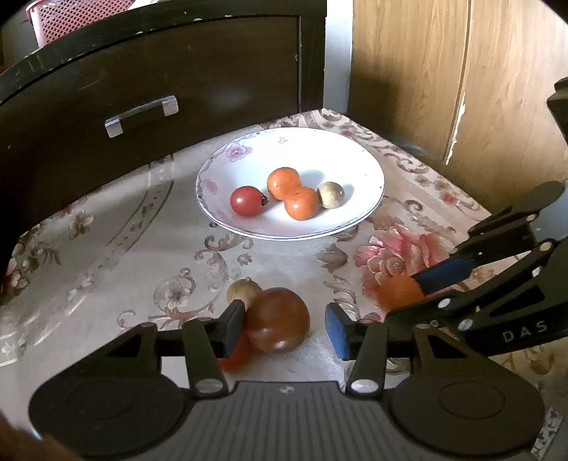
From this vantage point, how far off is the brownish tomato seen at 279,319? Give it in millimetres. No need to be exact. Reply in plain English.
141 mm or so.
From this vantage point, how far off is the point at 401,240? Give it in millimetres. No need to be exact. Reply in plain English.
229 mm or so.
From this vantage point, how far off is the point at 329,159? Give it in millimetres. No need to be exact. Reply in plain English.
293 mm or so.
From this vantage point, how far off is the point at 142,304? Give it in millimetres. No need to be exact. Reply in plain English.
193 mm or so.
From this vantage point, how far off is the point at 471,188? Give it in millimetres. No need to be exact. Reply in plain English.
605 mm or so.
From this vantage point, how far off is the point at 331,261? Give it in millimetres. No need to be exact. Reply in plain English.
219 mm or so.
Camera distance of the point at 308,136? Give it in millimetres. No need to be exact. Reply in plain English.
About 302 mm.
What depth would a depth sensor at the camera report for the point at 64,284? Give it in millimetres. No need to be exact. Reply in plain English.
About 199 mm from the camera.
